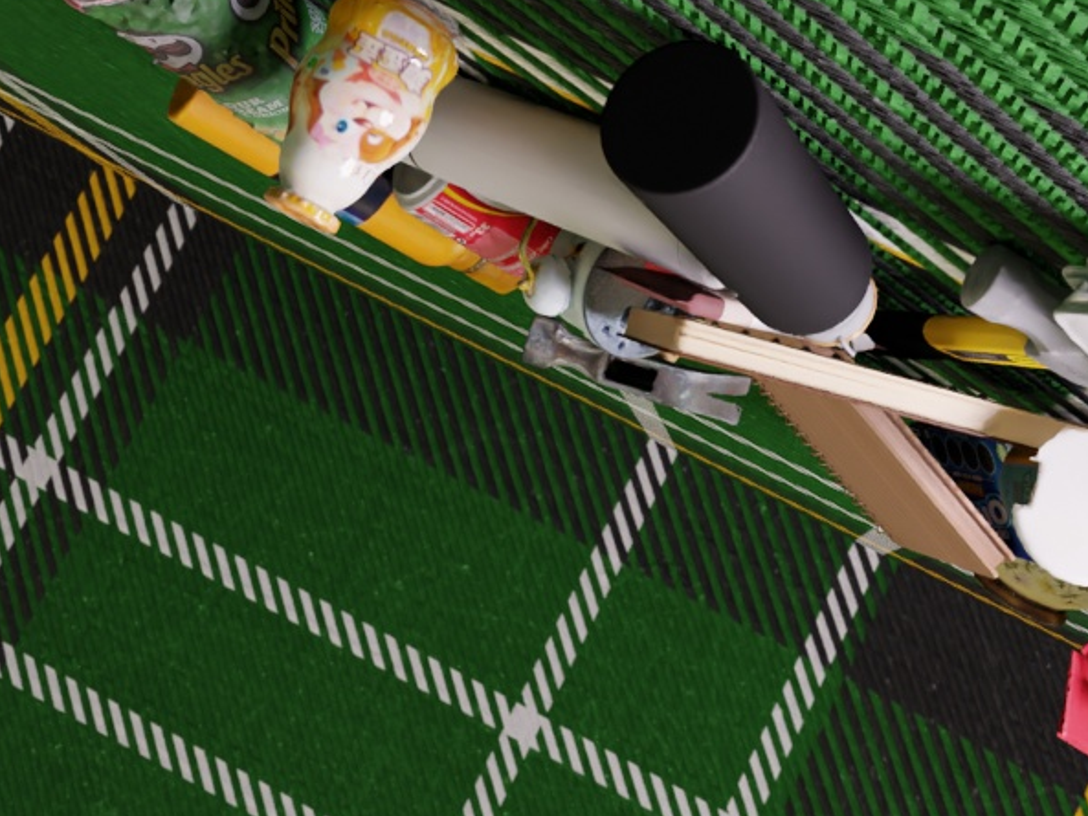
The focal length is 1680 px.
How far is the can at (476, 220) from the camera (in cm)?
96.2
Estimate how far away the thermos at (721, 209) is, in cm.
69.1
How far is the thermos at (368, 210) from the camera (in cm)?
102.3
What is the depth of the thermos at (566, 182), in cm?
81.4
